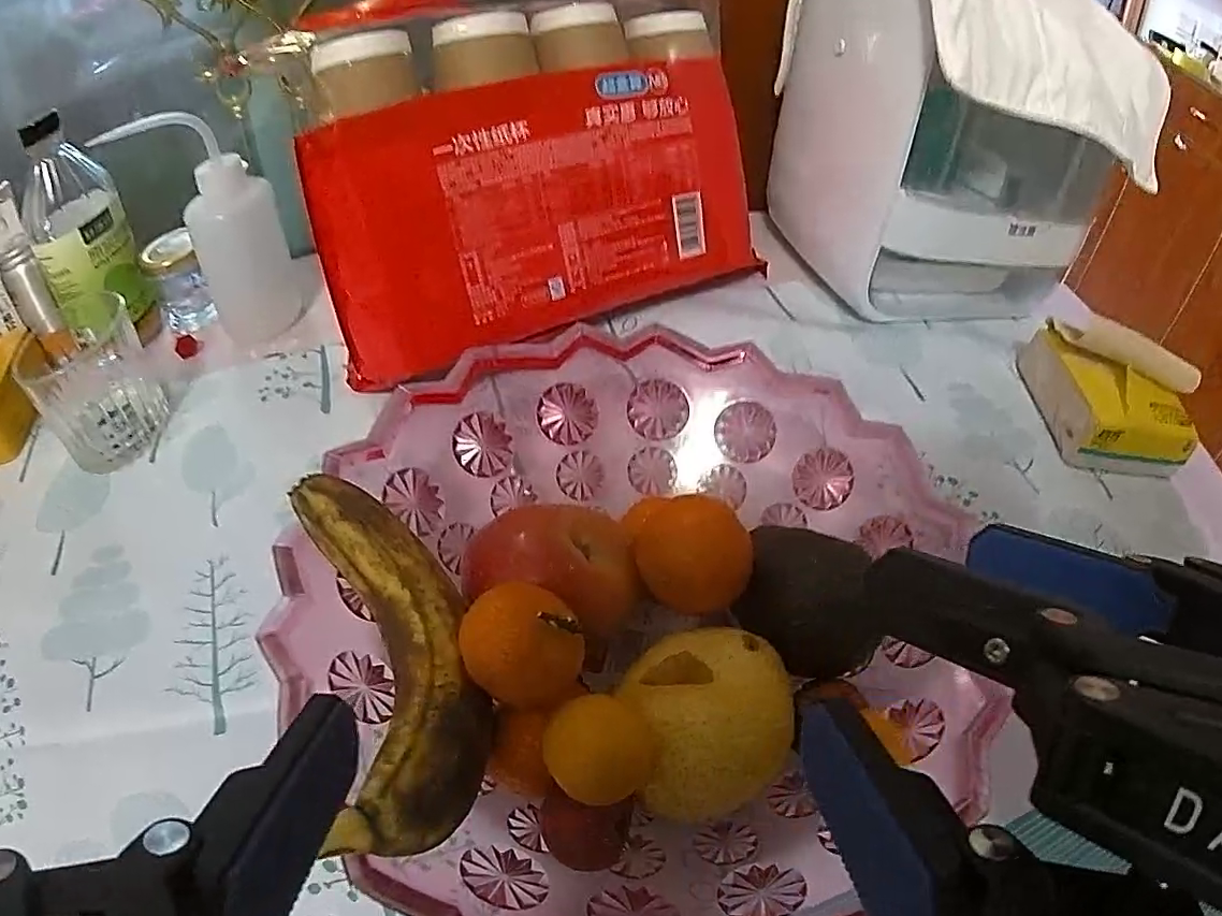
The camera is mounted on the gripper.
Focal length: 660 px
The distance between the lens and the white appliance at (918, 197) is 329 millimetres.
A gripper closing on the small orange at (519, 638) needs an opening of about 40 millimetres.
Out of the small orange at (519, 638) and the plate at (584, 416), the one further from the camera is the plate.
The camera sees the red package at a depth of 326 millimetres.
